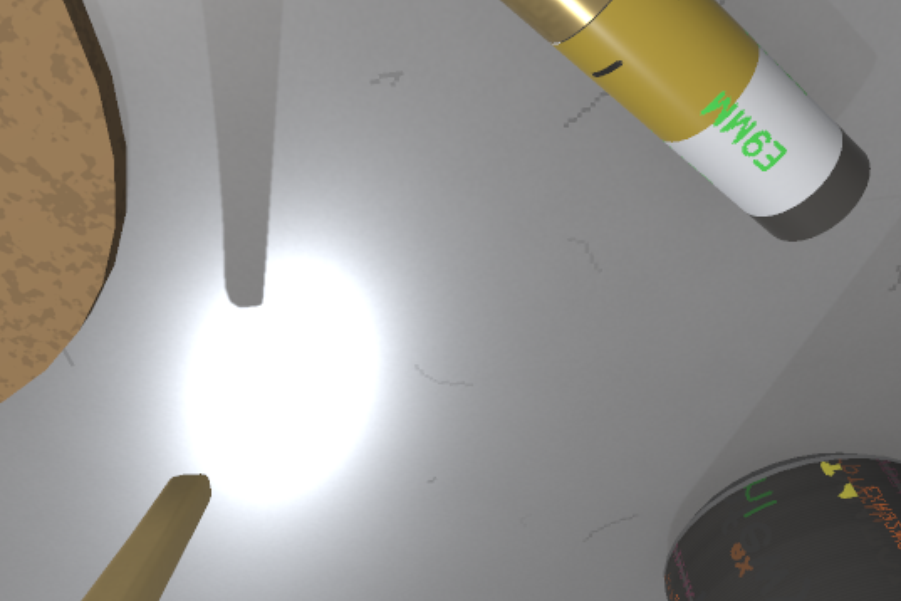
Can you confirm the jaws are lined up with the surface at column 356, row 482 to within 20 millimetres?
[a] No
[b] Yes
Answer:
a
So is the surface at column 281, row 116 closer to the fingertips, or the surface at column 683, row 480?
[a] the surface at column 683, row 480
[b] the surface at column 281, row 116
Answer:
a
left/right + up/down from the tool axis to the battery seen at column 670, row 56
[a] right: 0 millimetres, down: 52 millimetres
[b] right: 0 millimetres, up: 52 millimetres
Answer:
b
By how much should the gripper move forward to bring its tips level with the surface at column 356, row 482?
[a] 35 millimetres
[b] 23 millimetres
Answer:
b
